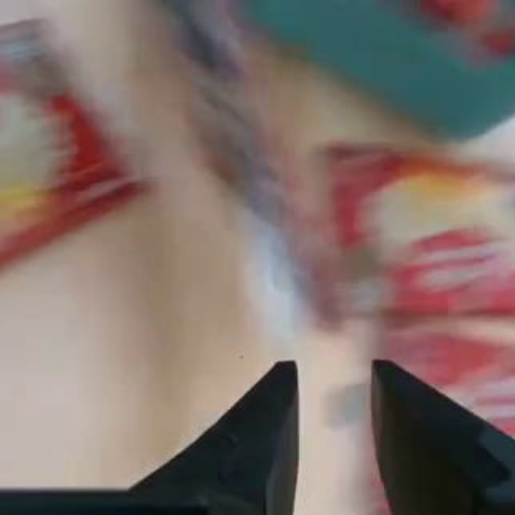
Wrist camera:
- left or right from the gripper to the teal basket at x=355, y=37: Right
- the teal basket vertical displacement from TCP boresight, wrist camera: 3.4 in up
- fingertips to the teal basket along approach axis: 8.5 in
